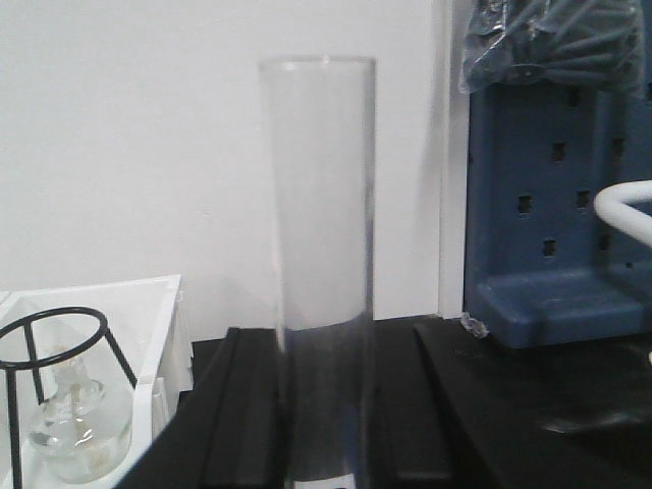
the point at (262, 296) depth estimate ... 23.5 in.
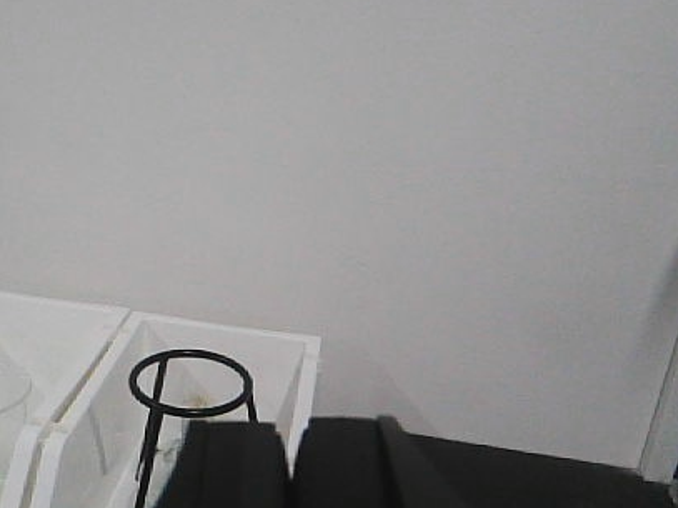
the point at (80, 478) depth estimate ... 20.8 in.
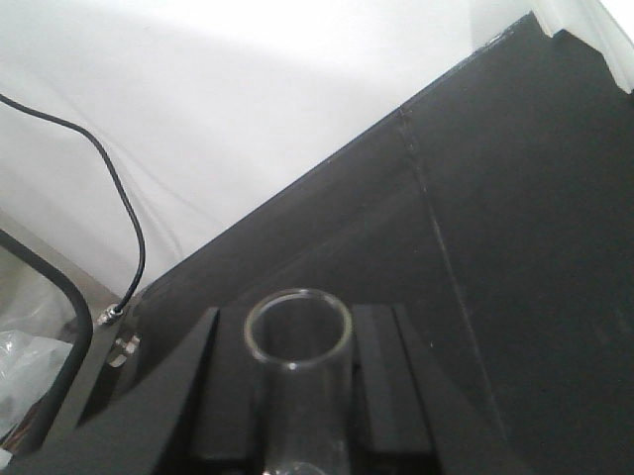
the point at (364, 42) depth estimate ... 21.2 in.
